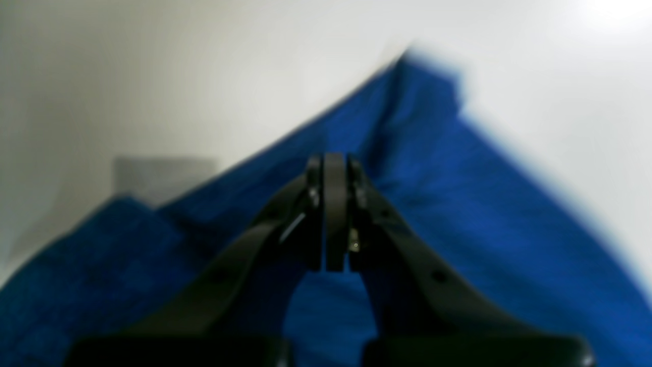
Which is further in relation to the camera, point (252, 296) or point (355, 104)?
point (355, 104)

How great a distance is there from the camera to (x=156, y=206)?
5.10 inches

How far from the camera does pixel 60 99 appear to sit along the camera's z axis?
0.425 feet

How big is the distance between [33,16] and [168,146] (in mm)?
95

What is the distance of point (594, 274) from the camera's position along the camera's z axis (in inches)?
6.04

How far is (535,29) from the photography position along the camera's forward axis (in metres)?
0.155

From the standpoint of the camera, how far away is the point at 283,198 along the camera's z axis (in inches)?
3.66

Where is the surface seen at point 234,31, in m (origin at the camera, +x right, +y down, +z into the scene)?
(-0.049, -0.079, 0.140)

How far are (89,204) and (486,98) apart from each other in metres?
0.204

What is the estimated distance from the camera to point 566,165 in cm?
14.9

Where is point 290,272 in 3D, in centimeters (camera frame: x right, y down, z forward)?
(-1.3, 2.8, 9.1)

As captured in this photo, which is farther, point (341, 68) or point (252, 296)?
point (341, 68)

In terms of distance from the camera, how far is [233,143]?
0.443ft

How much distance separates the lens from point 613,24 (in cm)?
15.9

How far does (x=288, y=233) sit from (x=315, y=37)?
0.361 feet

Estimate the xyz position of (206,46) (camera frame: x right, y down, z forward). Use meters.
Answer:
(-0.063, -0.070, 0.138)

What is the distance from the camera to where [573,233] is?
153mm

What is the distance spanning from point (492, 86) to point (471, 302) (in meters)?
0.135

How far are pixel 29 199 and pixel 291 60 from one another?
0.454 feet

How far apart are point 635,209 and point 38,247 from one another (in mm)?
302

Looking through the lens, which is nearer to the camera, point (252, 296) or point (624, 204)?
point (252, 296)
